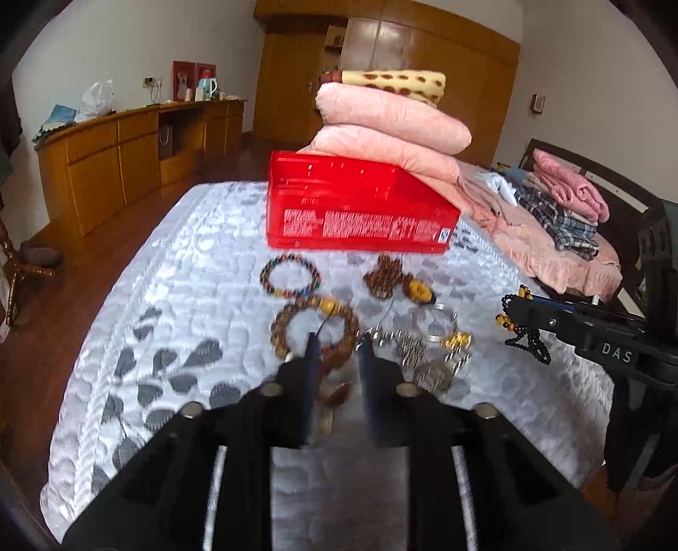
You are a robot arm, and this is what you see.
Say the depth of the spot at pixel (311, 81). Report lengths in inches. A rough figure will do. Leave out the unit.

120

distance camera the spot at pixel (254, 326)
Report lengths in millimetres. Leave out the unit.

198

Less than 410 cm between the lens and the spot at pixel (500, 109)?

yep

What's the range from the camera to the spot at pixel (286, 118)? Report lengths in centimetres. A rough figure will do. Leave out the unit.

341

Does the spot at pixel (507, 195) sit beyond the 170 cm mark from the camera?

nope

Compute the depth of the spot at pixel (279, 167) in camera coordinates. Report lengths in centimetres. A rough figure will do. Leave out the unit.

44

